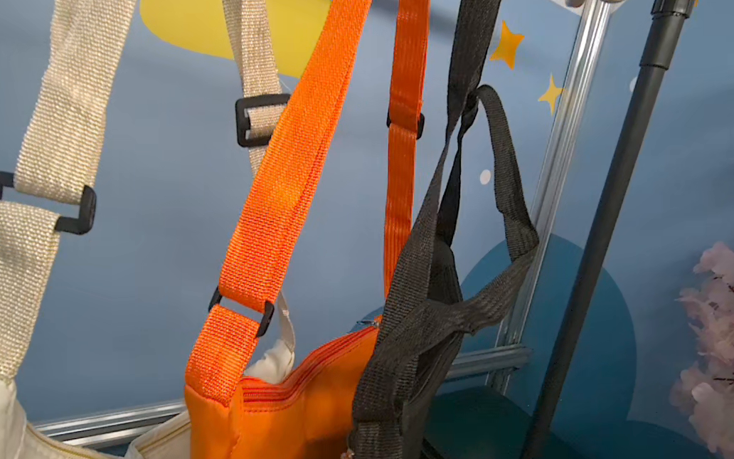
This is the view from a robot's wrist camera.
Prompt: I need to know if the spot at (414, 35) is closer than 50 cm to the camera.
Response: yes

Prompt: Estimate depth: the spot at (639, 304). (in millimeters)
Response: 773 mm

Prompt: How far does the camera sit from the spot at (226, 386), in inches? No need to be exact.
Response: 9 in

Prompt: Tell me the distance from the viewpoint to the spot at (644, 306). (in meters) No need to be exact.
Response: 0.77 m

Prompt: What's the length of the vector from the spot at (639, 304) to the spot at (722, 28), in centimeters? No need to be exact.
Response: 40 cm

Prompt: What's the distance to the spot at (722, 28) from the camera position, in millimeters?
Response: 705 mm

